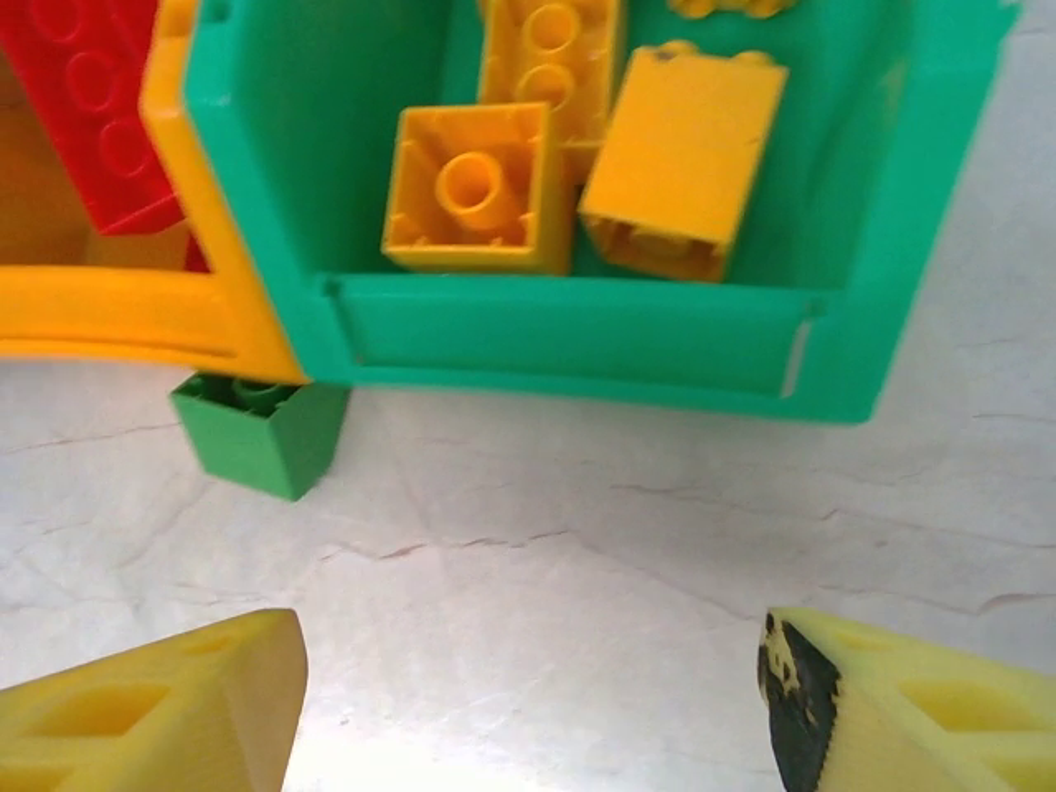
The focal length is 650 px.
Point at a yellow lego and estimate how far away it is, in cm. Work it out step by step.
Location: (669, 188)
Edge pixels: (642, 270), (710, 57)
Size in the image = sqrt((710 - 642)^2 + (270 - 57)^2) = 224 px
True size: about 4.8 cm
Depth = focal length * true size / size in the image = 650 * 4.8 / 224 = 13.9 cm
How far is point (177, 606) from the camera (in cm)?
19.0
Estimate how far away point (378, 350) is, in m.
0.141
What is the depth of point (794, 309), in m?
0.114
